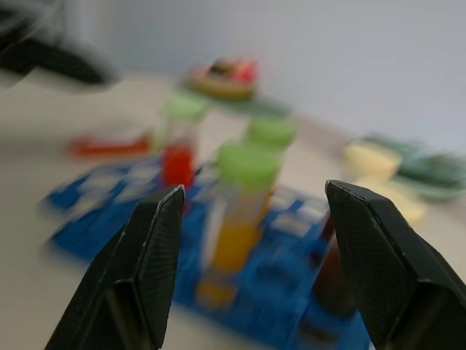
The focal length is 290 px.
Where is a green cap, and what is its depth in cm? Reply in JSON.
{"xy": [243, 164], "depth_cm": 14.7}
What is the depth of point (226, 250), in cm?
17.3
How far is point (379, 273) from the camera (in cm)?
6.8
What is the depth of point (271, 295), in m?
0.17
